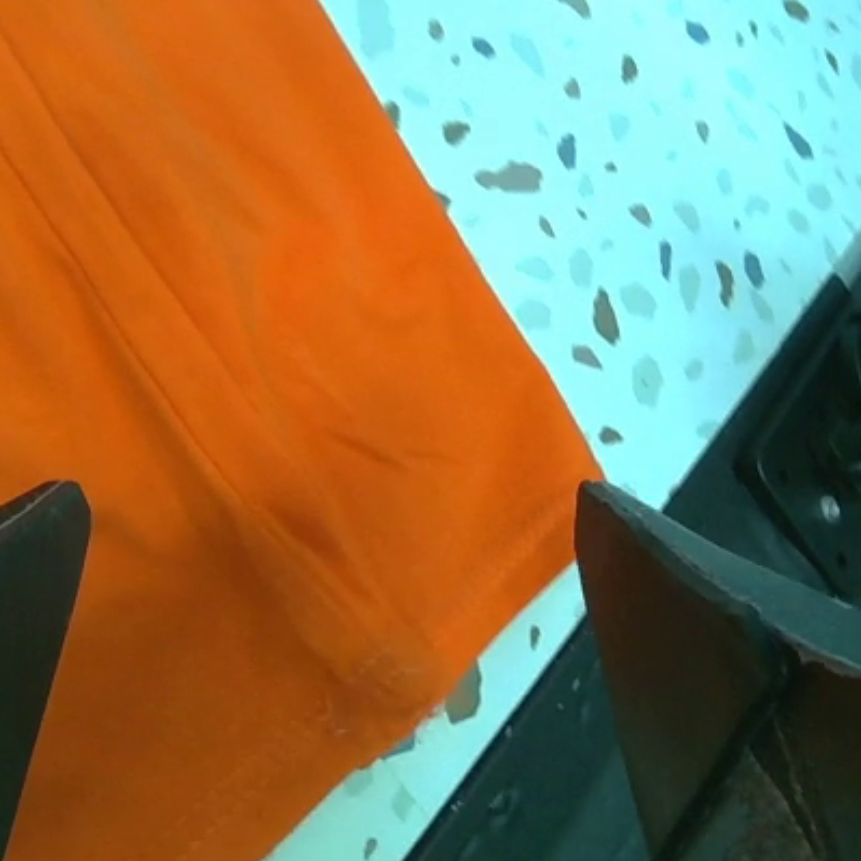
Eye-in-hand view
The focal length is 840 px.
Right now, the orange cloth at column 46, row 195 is 113 millimetres from the gripper tips.
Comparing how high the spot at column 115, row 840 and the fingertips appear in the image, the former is lower.
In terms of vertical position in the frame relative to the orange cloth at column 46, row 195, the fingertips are further down.
